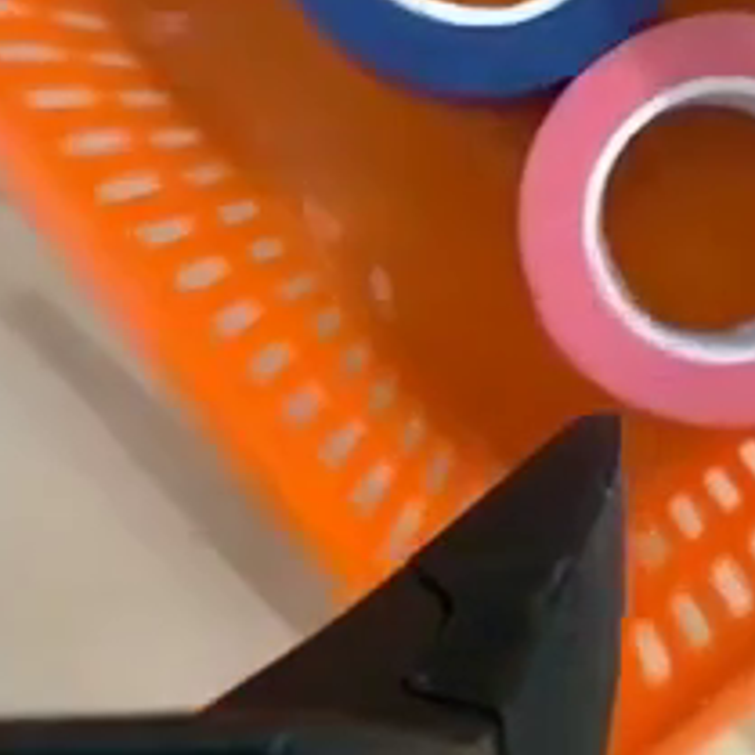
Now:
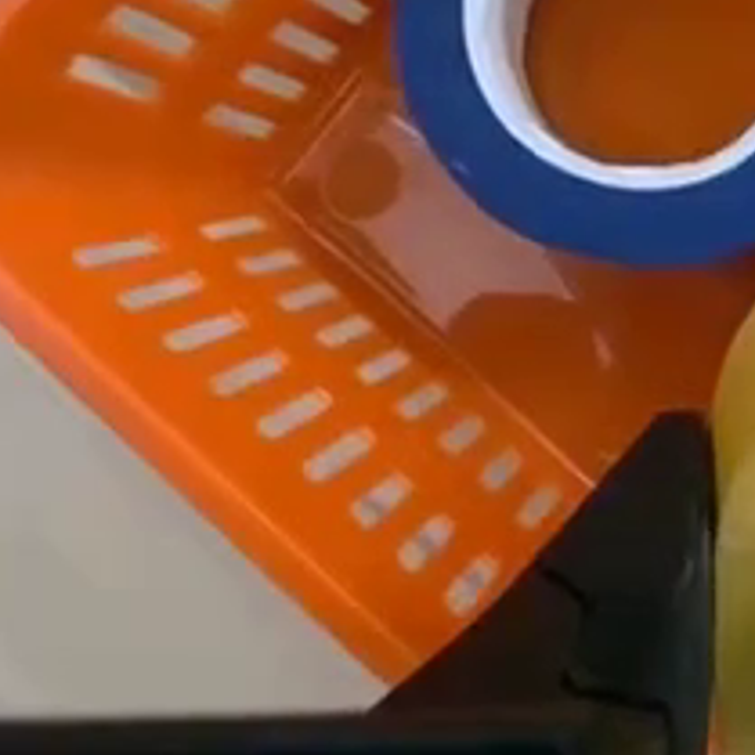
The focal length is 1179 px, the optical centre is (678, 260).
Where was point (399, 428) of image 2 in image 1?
[182, 186]
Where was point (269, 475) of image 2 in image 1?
[70, 182]
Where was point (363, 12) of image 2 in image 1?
out of view
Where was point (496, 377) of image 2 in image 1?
[272, 176]
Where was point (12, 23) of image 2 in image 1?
out of view
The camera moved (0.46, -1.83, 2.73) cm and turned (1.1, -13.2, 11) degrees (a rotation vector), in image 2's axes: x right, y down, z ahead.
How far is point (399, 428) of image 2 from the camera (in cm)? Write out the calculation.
Same point in image 1: (182, 186)
Lens distortion: small
With the camera's turn undone = (182, 186) rotated by (-1.1, 13.2, -11) degrees = (474, 277)
Parallax in y = 277 - 428 = -151 px
Pixels from centre = 277 - 260 = 17 px
Depth = (focal length · move down - pixels from centre · move ahead) / parallax = (1179 · (-1.83) - 17 · 2.73) / (-151) = (-2157.57 - 46.41) / (-151) = -2203.98 / (-151) = 14.6 cm
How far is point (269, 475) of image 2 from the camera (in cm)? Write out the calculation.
Same point in image 1: (70, 182)
Lens distortion: small
With the camera's turn undone = (70, 182) rotated by (-1.1, 13.2, -11) degrees = (380, 293)
Parallax in y = 293 - 475 = -182 px
Pixels from centre = 293 - 260 = 33 px
Depth = (focal length · move down - pixels from centre · move ahead) / parallax = (1179 · (-1.83) - 33 · 2.73) / (-182) = (-2157.57 - 90.09) / (-182) = -2247.66 / (-182) = 12.3 cm
